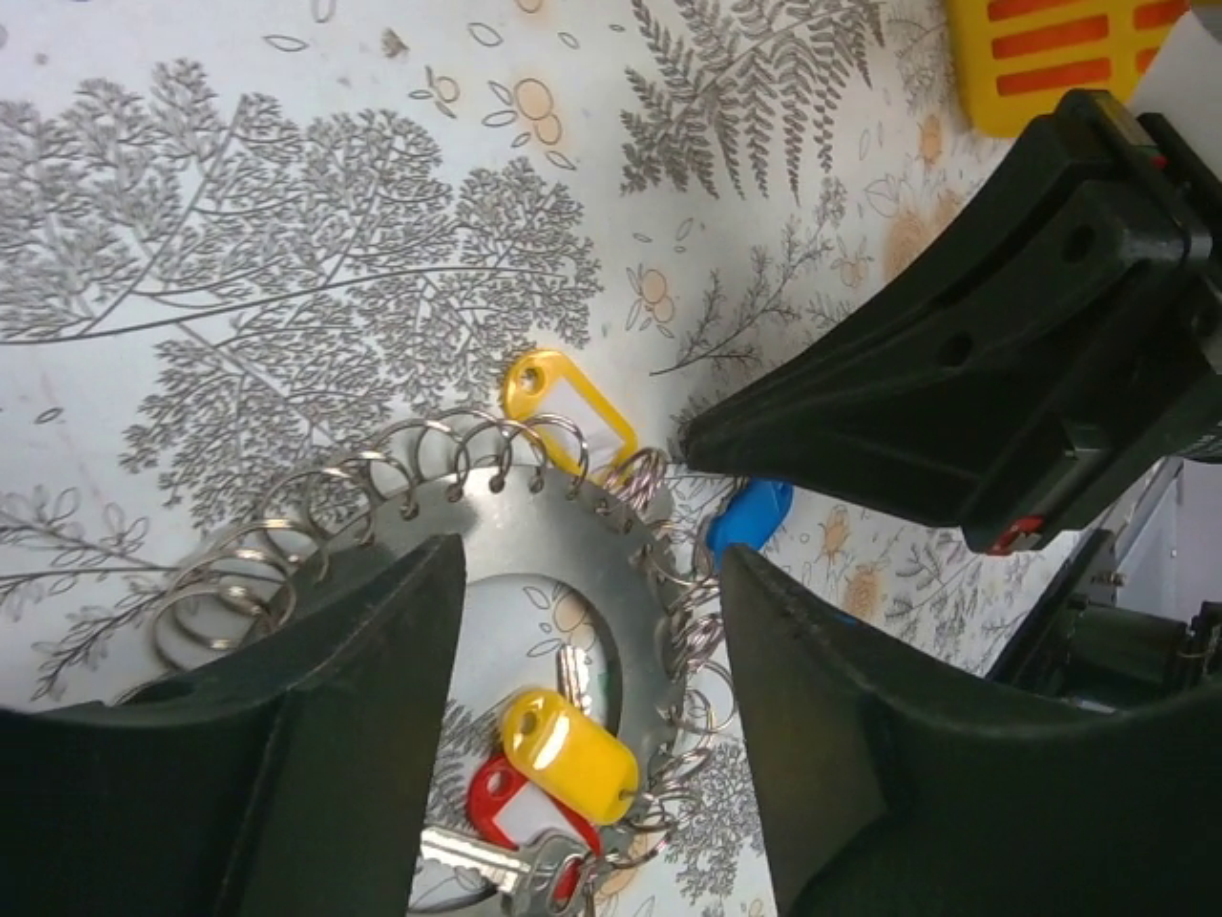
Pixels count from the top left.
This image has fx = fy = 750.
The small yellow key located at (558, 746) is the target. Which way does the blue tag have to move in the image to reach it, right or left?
Left
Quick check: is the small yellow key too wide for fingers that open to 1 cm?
Yes
